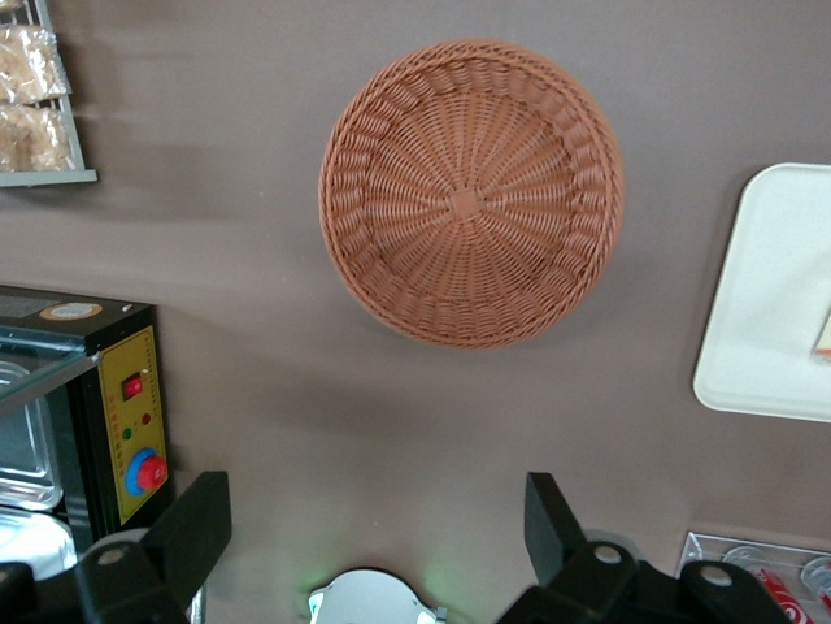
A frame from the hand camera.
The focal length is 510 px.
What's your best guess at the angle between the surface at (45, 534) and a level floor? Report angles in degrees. 4 degrees
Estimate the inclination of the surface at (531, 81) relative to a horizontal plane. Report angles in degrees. 65 degrees
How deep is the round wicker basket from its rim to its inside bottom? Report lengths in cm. 4.5 cm
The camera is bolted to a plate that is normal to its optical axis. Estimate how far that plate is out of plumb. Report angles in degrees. 70 degrees
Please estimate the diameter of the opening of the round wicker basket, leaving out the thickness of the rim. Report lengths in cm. 27.3 cm
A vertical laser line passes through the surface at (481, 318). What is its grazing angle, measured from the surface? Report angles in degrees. 38 degrees
